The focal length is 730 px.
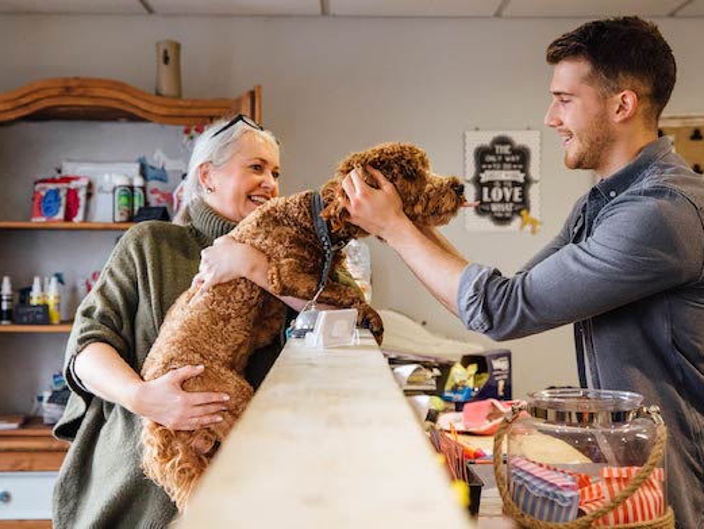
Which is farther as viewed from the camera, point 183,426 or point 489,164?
point 489,164

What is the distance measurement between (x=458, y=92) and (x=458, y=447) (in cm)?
311

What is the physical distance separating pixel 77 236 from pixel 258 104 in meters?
1.33

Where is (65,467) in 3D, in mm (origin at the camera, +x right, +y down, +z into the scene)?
(-638, 451, 1632)

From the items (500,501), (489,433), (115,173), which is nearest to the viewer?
(500,501)

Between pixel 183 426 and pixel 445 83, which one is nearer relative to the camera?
pixel 183 426

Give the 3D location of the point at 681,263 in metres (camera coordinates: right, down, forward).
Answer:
(0.56, 0.00, 1.23)

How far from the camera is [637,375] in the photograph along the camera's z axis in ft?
4.22

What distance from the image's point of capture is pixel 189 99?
145 inches

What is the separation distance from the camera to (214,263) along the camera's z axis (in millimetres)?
1466

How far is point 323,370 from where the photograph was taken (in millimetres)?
878

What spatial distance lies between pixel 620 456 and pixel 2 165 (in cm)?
362

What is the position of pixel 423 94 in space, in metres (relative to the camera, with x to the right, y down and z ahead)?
(0.38, -0.91, 3.92)

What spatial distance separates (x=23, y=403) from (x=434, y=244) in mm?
3016

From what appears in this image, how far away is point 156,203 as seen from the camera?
12.3 feet

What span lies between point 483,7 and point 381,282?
150cm

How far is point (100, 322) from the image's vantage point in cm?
159

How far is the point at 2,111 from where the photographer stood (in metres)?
3.43

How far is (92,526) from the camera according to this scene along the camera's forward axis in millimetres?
1542

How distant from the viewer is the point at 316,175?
388 cm

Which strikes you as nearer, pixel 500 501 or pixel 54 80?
pixel 500 501

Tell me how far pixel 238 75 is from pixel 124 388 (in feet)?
9.11

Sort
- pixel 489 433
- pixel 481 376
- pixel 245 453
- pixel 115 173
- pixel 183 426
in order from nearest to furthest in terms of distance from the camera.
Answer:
pixel 245 453 → pixel 183 426 → pixel 489 433 → pixel 481 376 → pixel 115 173
